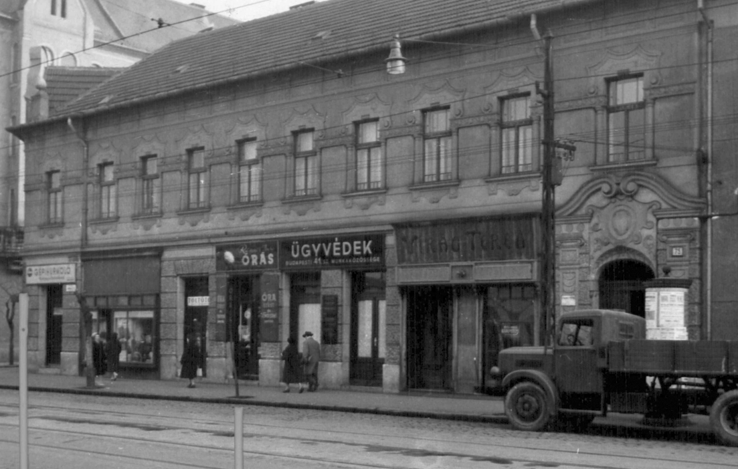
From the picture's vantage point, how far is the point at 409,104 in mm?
27722

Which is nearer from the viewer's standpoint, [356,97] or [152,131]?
[356,97]

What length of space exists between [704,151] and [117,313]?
22444mm

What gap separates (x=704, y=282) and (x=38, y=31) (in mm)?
41383

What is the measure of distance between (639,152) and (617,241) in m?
2.00

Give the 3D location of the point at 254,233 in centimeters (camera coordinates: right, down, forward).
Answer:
(-338, -4, 3185)

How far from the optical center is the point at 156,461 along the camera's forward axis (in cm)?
1361

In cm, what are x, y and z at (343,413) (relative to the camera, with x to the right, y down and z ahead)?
(-54, 382, 2292)

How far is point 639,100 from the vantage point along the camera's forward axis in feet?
75.3

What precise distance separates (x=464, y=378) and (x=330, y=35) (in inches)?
454

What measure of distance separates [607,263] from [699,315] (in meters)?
2.51

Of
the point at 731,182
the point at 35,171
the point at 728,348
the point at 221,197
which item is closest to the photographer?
the point at 728,348

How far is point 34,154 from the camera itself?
40641 mm

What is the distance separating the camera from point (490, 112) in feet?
84.2

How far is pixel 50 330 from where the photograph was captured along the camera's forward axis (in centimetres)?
4070

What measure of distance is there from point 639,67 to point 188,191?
16579 mm

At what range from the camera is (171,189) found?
115 feet

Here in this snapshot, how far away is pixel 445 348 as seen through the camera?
26680mm

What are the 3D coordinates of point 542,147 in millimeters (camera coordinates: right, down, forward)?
(4000, -2009, 24390)

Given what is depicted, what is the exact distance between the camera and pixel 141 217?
118 ft

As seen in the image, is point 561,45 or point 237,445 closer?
point 237,445

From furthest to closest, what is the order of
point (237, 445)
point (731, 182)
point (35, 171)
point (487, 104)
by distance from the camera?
point (35, 171)
point (487, 104)
point (731, 182)
point (237, 445)

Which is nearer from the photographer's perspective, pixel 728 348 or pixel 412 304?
pixel 728 348
